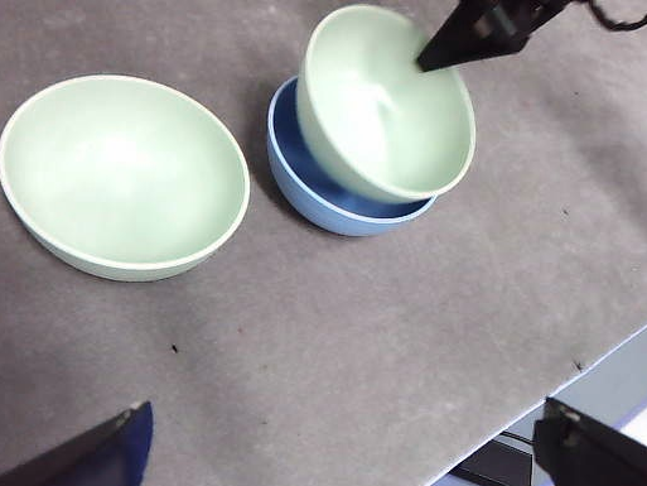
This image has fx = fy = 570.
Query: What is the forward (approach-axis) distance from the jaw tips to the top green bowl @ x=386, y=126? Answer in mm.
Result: It's 370 millimetres.
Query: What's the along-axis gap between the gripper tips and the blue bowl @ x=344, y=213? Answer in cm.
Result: About 26.5 centimetres along the axis.
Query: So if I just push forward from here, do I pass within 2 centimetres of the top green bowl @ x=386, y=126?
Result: no
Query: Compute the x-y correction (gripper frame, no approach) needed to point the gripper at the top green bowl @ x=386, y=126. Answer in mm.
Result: Move 32 millimetres to the right and 43 millimetres up.
